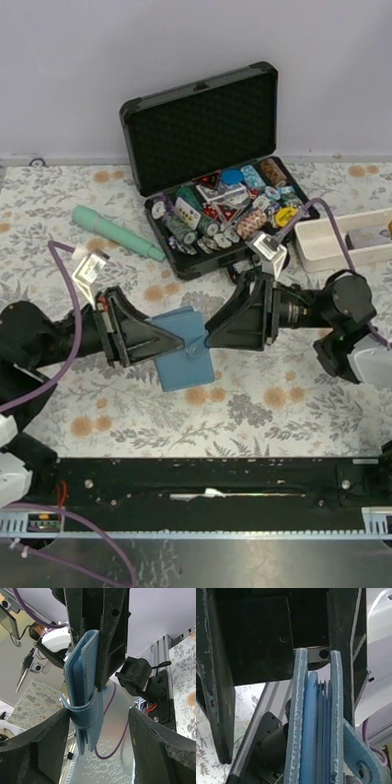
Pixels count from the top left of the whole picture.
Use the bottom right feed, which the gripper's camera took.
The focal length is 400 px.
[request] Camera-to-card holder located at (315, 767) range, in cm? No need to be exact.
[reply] 10
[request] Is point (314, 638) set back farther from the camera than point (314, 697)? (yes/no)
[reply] yes
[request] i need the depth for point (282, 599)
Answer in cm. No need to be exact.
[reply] 22
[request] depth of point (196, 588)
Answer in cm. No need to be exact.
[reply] 19
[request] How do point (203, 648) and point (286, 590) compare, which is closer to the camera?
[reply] point (203, 648)
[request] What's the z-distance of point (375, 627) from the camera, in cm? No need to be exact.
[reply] 37
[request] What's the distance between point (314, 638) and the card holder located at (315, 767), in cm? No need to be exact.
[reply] 15
